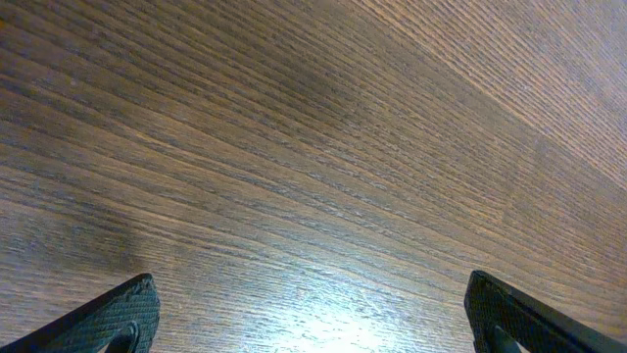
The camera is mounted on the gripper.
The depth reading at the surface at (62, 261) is 10 cm.
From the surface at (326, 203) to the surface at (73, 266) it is 9 cm.
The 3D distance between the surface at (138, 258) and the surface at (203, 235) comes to 2 cm.
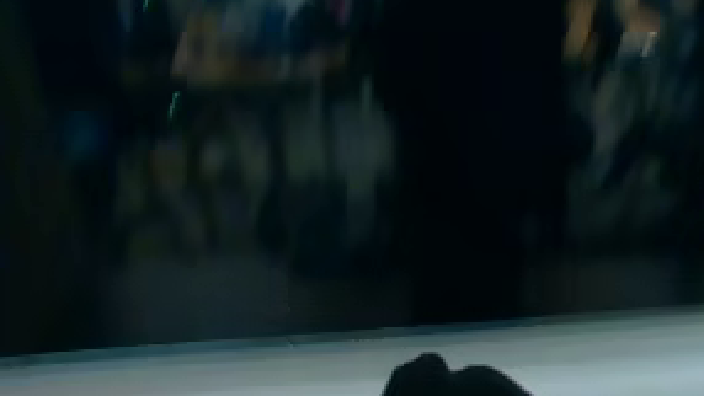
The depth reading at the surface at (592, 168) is 42 cm.
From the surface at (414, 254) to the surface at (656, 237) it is 14 cm.
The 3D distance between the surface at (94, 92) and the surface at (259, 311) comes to 15 cm.
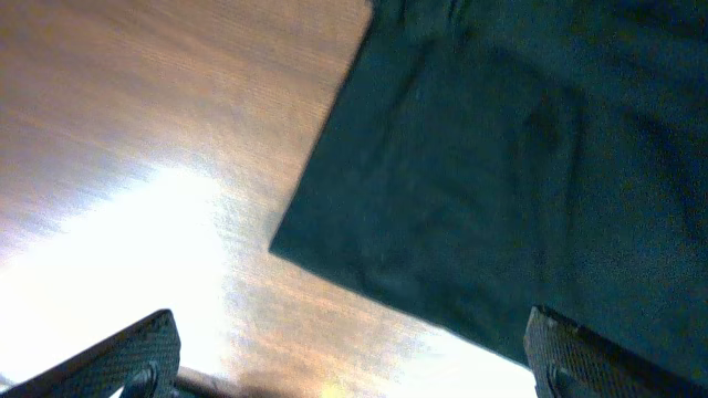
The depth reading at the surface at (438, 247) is 29 cm.
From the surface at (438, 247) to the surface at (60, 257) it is 36 cm.
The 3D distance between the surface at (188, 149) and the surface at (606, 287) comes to 36 cm.
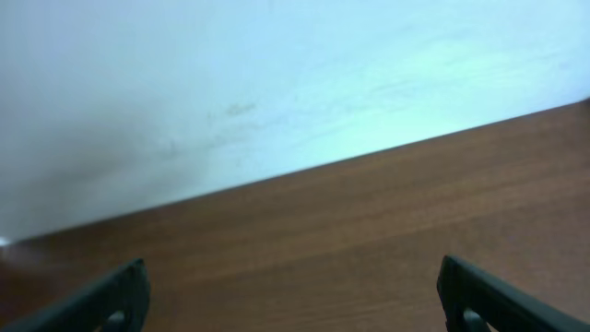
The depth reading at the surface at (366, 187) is 48 cm.
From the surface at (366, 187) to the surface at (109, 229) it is 46 cm.
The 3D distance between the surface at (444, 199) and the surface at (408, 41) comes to 24 cm.
